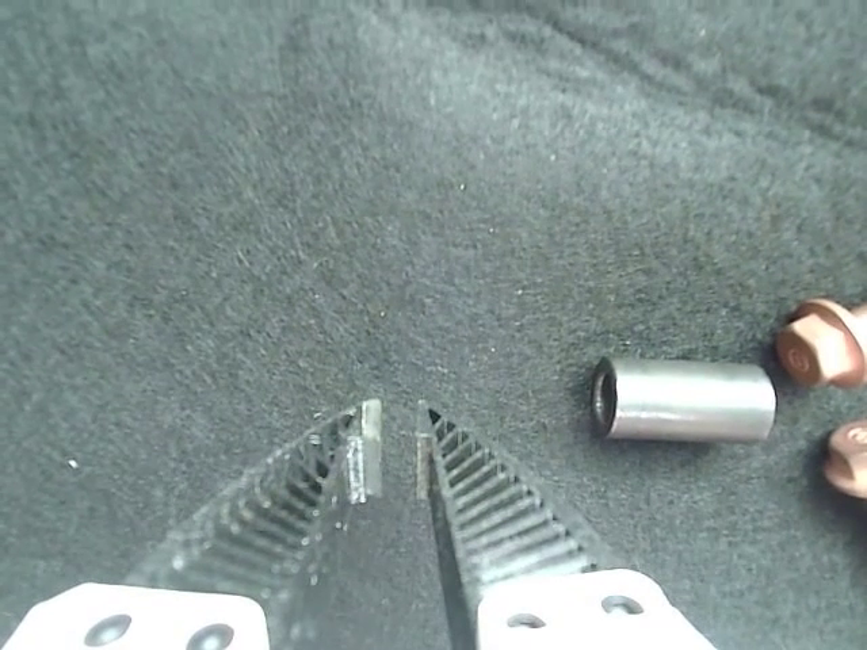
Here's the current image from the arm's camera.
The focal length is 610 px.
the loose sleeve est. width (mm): 16
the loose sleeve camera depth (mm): 118
